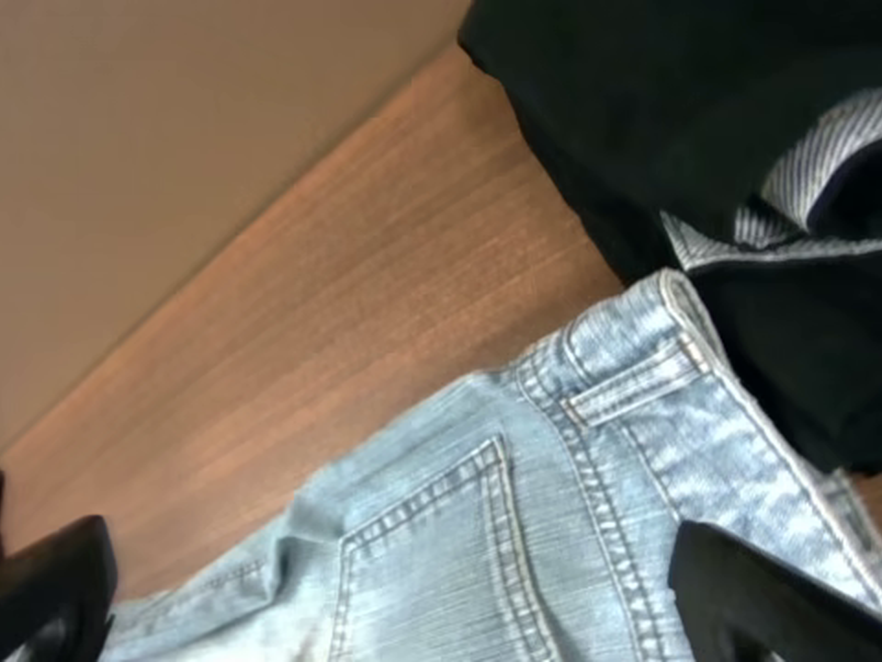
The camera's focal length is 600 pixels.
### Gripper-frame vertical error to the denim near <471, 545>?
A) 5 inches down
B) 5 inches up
A

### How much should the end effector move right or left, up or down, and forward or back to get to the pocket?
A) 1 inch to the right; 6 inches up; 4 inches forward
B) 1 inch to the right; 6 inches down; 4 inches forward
B

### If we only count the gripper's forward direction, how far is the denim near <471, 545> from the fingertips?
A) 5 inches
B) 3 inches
A

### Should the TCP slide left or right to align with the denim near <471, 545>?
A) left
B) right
B

